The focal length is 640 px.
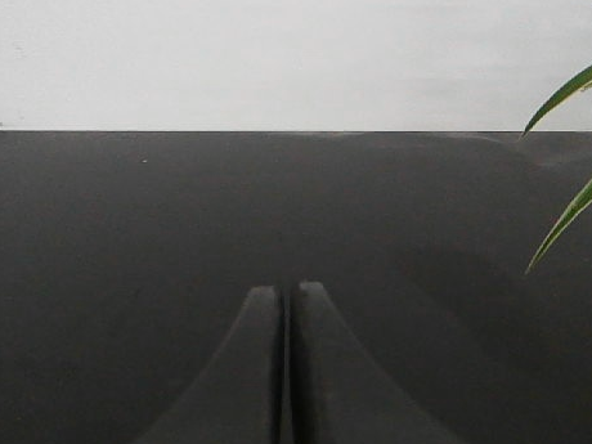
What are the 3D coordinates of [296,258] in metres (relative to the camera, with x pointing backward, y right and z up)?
(-0.543, 0.001, -0.031)

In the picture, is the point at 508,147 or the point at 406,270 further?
the point at 508,147

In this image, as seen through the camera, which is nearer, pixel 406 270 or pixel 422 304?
pixel 422 304

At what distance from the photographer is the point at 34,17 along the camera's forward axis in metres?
0.790

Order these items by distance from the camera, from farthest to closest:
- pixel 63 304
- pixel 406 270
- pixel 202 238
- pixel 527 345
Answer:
pixel 202 238
pixel 406 270
pixel 63 304
pixel 527 345

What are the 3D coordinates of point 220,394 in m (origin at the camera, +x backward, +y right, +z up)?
(-0.084, -0.010, -0.022)

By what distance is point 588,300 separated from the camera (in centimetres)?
49.7

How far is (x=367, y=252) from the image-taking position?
556 millimetres

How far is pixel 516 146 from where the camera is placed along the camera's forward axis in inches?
32.22

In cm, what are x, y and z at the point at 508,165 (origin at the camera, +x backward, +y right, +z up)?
(-75.7, 25.1, 6.7)

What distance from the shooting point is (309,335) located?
0.100 metres

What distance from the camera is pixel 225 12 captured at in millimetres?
797

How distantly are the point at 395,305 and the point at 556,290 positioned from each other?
0.433 feet

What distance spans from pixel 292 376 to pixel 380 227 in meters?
0.505

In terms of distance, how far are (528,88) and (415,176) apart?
0.887 ft

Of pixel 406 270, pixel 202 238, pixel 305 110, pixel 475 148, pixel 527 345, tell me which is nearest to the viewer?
pixel 527 345

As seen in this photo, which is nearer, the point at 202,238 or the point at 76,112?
the point at 202,238

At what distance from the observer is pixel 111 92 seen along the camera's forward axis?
0.837m

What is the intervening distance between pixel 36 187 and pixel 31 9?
0.878 feet

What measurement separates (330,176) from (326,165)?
35 mm

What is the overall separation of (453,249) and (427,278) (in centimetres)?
6.3

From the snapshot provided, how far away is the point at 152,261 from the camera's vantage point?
1.748ft

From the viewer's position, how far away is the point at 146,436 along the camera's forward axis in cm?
8.0
